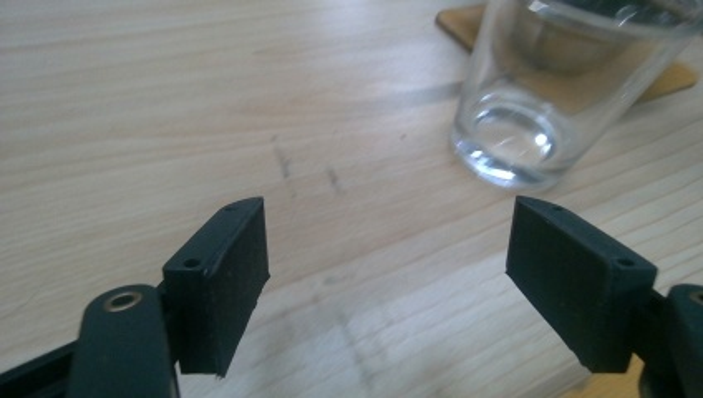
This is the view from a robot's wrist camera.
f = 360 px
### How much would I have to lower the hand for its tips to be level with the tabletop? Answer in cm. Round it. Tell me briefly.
The drop is 4 centimetres.

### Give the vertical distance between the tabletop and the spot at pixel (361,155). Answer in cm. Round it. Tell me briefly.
Its height is 0 centimetres.

